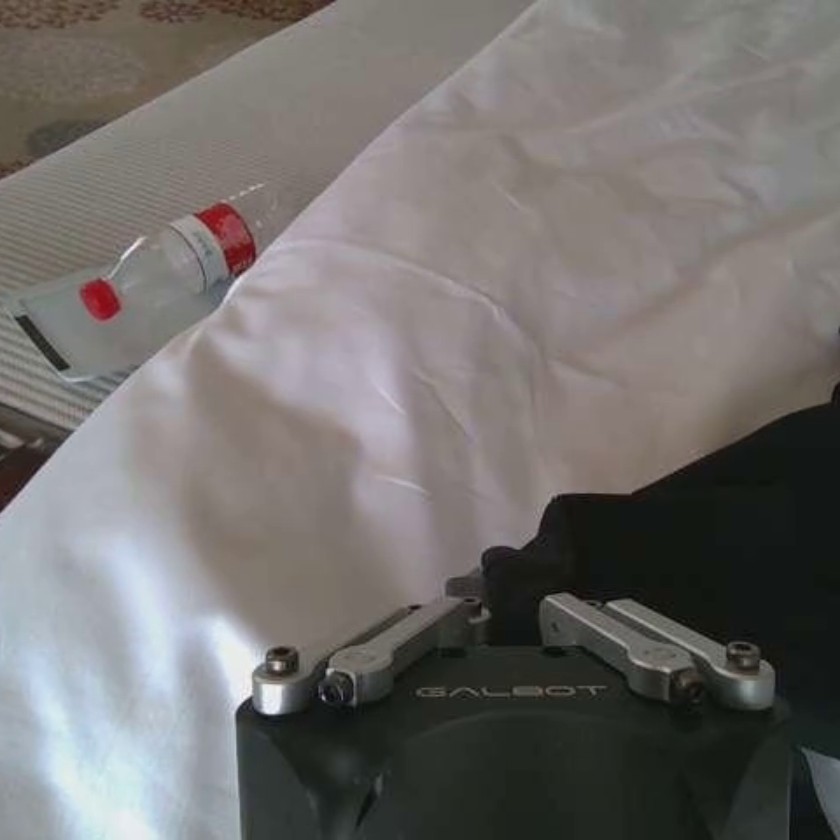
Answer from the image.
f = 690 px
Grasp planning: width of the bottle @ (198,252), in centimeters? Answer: 6.6 centimeters
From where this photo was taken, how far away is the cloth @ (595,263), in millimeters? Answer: 421 millimeters
